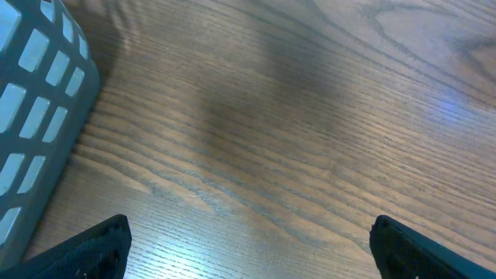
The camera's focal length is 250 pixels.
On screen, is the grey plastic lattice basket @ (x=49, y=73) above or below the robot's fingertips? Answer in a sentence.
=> The grey plastic lattice basket @ (x=49, y=73) appears above the robot's fingertips in the image.
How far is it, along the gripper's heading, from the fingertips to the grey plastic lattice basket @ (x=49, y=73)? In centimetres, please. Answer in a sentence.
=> Along the gripper's pointing direction, the grey plastic lattice basket @ (x=49, y=73) lies ahead of the fingertips by 8.7 cm.
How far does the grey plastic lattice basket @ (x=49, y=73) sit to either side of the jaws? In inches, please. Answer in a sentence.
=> To line the gripper up with the grey plastic lattice basket @ (x=49, y=73), it needs to move 4.9 in to the left.
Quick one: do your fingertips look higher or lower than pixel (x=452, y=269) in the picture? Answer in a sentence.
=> The fingertips are higher in the picture.
